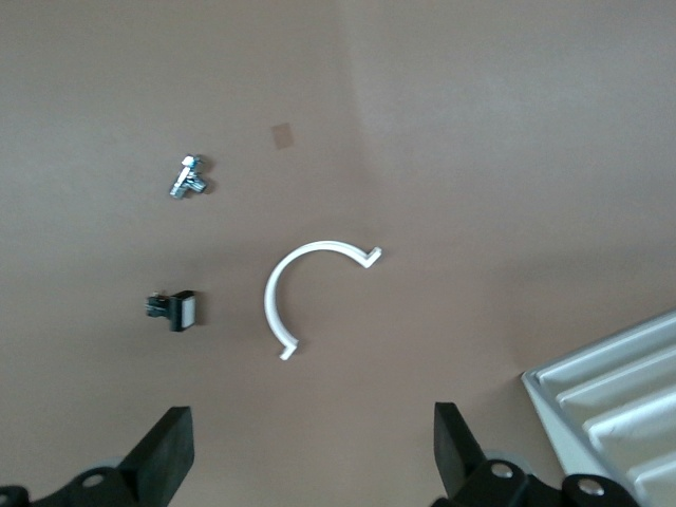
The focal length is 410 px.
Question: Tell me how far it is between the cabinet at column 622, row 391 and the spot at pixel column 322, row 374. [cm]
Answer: Roughly 37.5 cm.

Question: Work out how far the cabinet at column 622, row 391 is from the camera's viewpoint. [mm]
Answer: Its depth is about 481 mm.

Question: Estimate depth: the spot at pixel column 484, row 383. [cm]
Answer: I'd say 58.4 cm.

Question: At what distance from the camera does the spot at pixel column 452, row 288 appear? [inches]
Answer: It's 21.9 in away.

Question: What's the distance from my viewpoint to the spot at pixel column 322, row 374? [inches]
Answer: It's roughly 23.0 in from the lens.

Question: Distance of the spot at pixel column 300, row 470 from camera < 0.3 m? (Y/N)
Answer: N.

